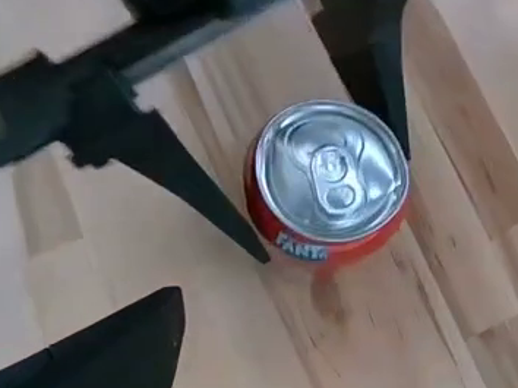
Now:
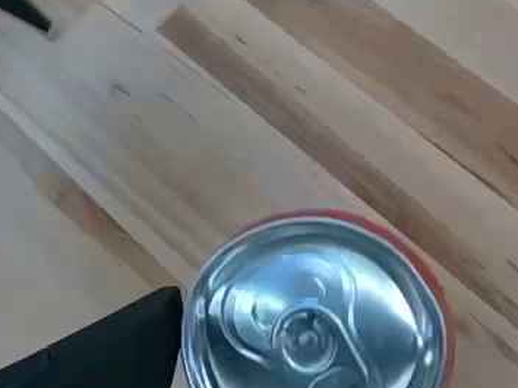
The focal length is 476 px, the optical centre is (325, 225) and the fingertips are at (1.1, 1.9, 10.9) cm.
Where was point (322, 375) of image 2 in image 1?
[335, 185]
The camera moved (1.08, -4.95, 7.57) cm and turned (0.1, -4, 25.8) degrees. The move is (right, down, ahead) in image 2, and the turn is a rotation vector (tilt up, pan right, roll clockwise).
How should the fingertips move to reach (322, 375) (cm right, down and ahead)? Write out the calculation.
Match in image 1: (335, 185)
Lens distortion: small
Corrected for the turn = (335, 185) rotated by (-0.1, 4, -25.8) degrees = (349, 178)
Disparity in y = 178 − 375 = -197 px
Pixels from centre = 178 − 225 = -47 px
Depth = (focal length × move down − pixels from centre × move ahead) ÷ disparity = (476 × (-4.95) − (-47) × 7.57) ÷ (-197) = (-2356.2 − (-355.79)) ÷ (-197) = -2000.41 ÷ (-197) = 10.2 cm
Right of the camera = (x − centre x) × depth ÷ focal length = (322 − 325) × 10.2 ÷ 476 = -0.1 cm
Down from the camera = (y − centre y) × depth ÷ focal length = (375 − 225) × 10.2 ÷ 476 = 3.2 cm
Offset = (right, down, depth) − fingertips = (-0.1, 3.2, 10.2) − (1.1, 1.9, 10.9) = (-1.2, 1.3, -0.7) cm
Is that point where the fingertips would close? maybe
